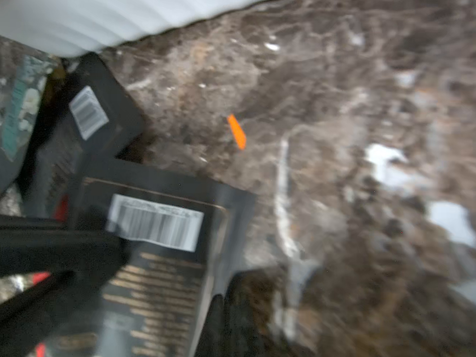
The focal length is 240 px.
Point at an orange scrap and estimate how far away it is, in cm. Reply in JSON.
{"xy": [238, 132], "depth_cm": 10.5}
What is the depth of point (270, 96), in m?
0.100
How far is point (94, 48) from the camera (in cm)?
13.8
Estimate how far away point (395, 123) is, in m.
0.080
